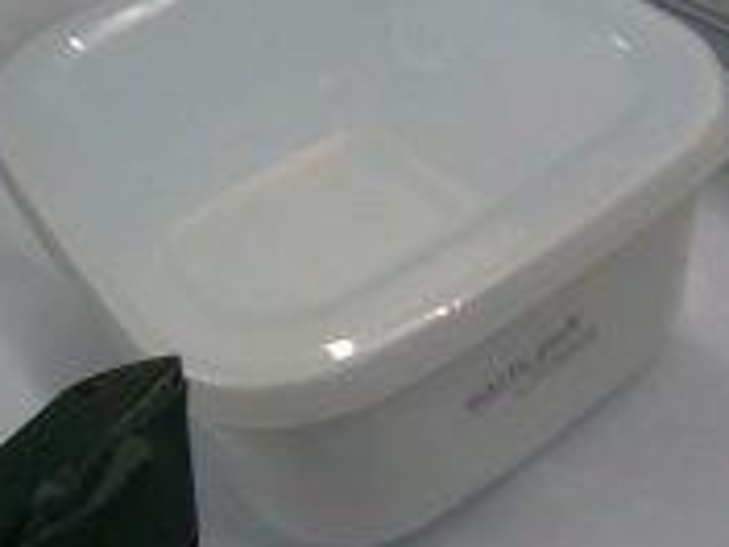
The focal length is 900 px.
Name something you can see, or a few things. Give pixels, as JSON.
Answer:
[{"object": "box", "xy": [358, 213]}]

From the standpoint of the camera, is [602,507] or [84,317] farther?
[84,317]

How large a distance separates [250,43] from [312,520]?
9.7 centimetres

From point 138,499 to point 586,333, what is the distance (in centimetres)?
10.3

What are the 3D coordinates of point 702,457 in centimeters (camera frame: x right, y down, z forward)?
(6.9, 3.7, 17.4)

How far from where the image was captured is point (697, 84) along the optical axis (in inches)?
5.93

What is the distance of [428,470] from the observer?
0.161 metres

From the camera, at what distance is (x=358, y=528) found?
16.8 centimetres

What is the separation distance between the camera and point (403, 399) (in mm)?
143

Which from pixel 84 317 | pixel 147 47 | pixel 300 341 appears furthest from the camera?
pixel 84 317

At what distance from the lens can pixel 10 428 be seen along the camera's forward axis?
218mm

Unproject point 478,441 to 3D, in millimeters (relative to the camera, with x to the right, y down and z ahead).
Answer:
(21, 31, 164)

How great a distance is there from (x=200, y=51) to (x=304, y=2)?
0.96 inches

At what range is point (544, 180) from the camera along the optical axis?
143mm

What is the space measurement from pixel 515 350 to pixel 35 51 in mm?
112

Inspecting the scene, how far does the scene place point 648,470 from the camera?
0.175 m

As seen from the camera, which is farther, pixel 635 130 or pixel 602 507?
pixel 602 507

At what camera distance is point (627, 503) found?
171 millimetres
